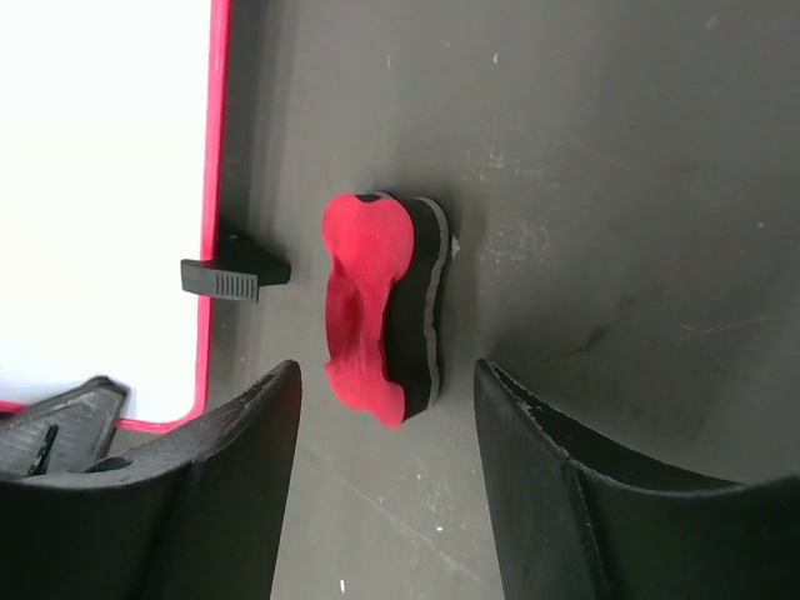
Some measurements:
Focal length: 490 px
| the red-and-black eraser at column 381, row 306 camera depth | 14.5 cm. |
